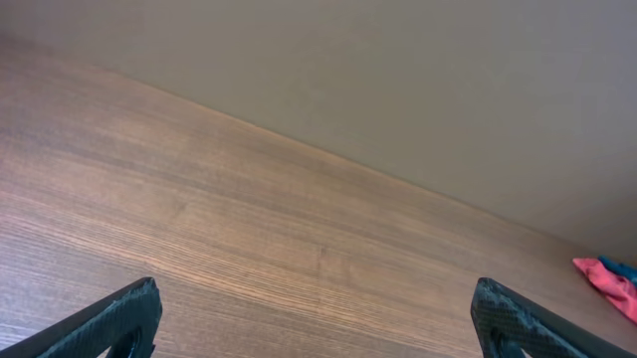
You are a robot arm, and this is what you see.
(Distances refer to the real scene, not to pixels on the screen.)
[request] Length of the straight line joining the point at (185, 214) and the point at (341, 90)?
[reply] 345 millimeters
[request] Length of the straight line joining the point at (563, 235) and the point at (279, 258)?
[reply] 714 millimeters
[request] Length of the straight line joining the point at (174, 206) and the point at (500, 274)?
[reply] 478 millimeters
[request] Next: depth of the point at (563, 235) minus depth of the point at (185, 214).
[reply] The point at (563, 235) is 386 millimeters farther back.
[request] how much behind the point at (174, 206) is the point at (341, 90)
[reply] Around 218 millimeters, I think.
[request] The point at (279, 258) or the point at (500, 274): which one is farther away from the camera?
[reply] That would be the point at (500, 274).
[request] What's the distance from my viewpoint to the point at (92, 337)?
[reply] 67 millimeters from the camera.
